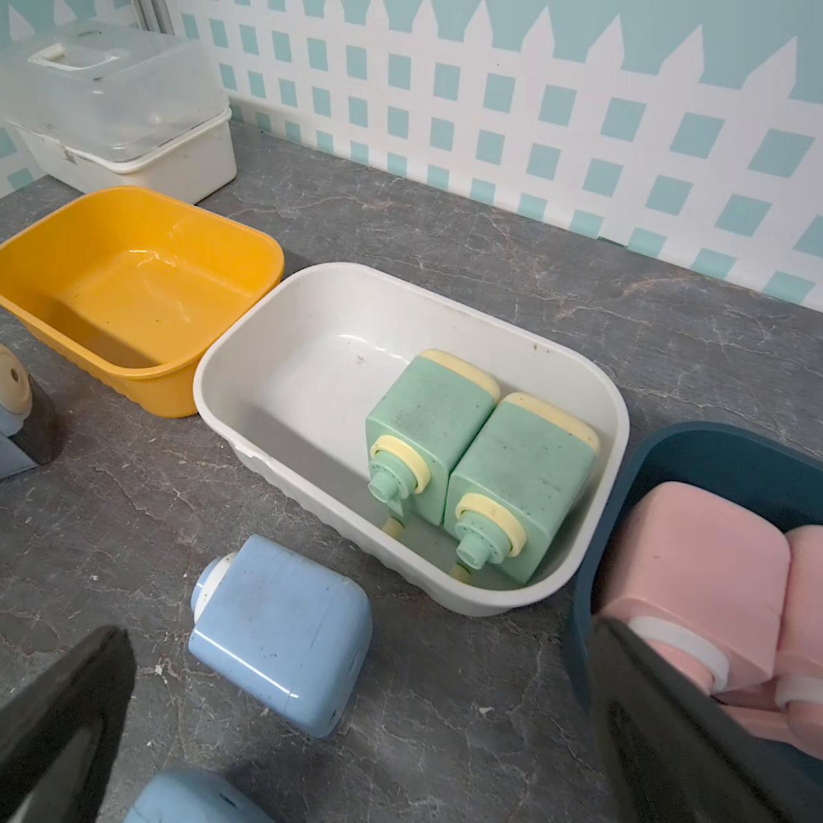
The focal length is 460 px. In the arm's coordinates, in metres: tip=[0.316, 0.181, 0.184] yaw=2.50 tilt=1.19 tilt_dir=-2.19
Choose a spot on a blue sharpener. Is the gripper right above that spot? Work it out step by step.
Blue sharpener: pixel (283, 635)
Spot straight below the gripper: (373, 761)
Error right in the picture ≈ -0.035 m
Error up in the picture ≈ 0.031 m
Picture right, in the arm's axes = (cos(yaw), sin(yaw)) = (cos(2.50), sin(2.50)) = (-0.801, 0.598)
Picture up, in the arm's axes = (-sin(yaw), cos(yaw)) = (-0.598, -0.801)
Move = error right × picture right + error up × picture up = -0.035 × (-0.801, 0.598) + 0.031 × (-0.598, -0.801) = (0.009, -0.046) m
Target = tip + move = (0.316, 0.181) + (0.009, -0.046) = (0.325, 0.135) m
Distance to move = √(0.009² + (-0.046)²) = 0.047 m
Lined up (within 0.02 m)? 0.047 ≥ 0.02, so no
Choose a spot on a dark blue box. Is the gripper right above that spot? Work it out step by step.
Dark blue box: pixel (718, 456)
Spot straight below the gripper: (373, 761)
Error right in the picture ≈ 0.195 m
Error up in the picture ≈ 0.125 m
Picture right, in the arm's axes = (cos(yaw), sin(yaw)) = (cos(2.50), sin(2.50)) = (-0.801, 0.598)
Picture up, in the arm's axes = (-sin(yaw), cos(yaw)) = (-0.598, -0.801)
Move = error right × picture right + error up × picture up = 0.195 × (-0.801, 0.598) + 0.125 × (-0.598, -0.801) = (-0.231, 0.016) m
Target = tip + move = (0.316, 0.181) + (-0.231, 0.016) = (0.085, 0.197) m
Distance to move = √((-0.231)² + 0.016²) = 0.232 m
Lined up (within 0.02 m)? 0.232 ≥ 0.02, so no
